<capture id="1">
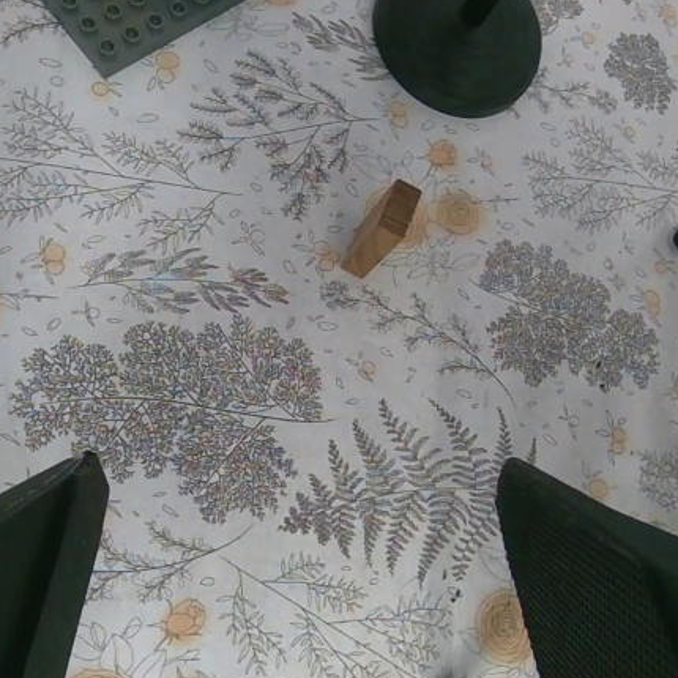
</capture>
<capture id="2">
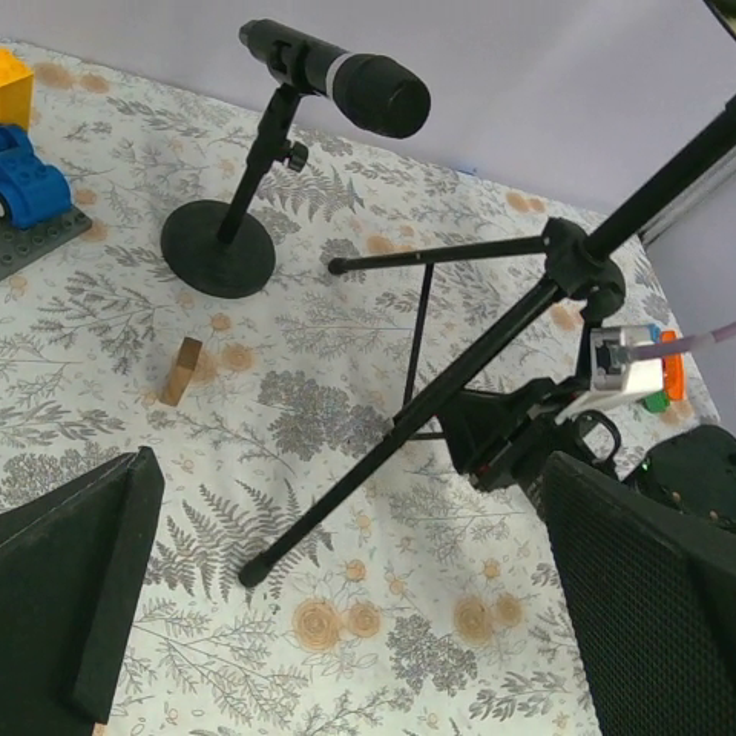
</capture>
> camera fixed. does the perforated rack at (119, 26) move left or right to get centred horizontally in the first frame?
right
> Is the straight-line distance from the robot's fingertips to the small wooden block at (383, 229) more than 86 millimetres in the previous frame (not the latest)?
yes
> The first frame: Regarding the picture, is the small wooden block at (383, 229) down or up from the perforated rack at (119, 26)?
down
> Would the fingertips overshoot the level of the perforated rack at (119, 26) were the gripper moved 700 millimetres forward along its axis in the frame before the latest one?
yes
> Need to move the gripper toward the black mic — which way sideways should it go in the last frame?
right
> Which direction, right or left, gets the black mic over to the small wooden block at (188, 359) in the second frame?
left
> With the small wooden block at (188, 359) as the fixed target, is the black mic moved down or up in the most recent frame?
down
